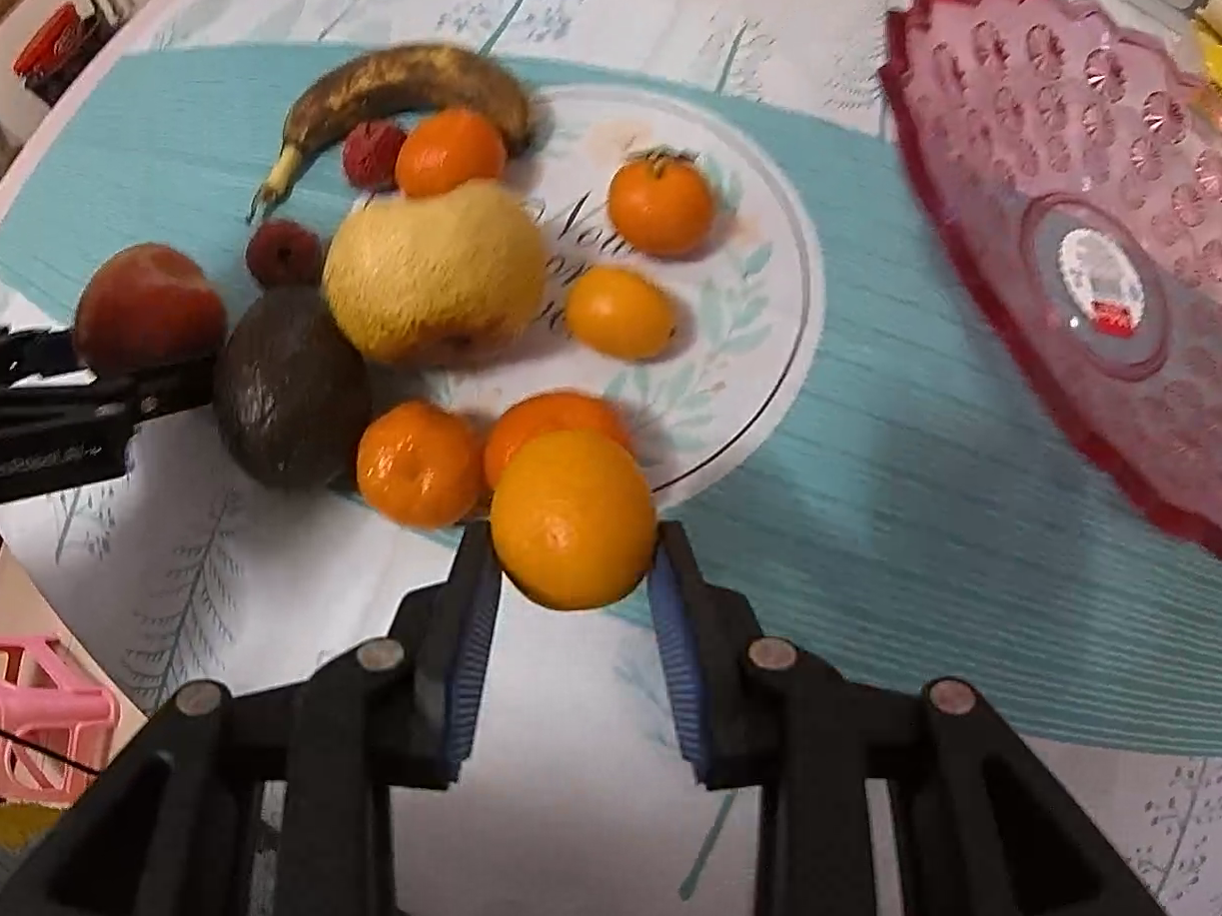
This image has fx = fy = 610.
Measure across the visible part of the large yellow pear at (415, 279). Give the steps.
Physical size: about 7.1 cm
Edges: (326, 297), (546, 255)
Apparent size = sqrt((546 - 326)^2 + (297 - 255)^2) = 224 px
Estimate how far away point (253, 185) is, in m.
0.28
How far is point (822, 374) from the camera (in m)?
0.20
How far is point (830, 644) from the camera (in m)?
0.17
